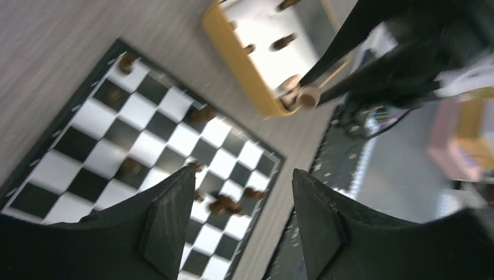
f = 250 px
left/right shift for the black-and-white checked board near (67,183): Left: 18.1 cm
gripper advance to level with the black-and-white checked board near (67,183): 5.0 cm
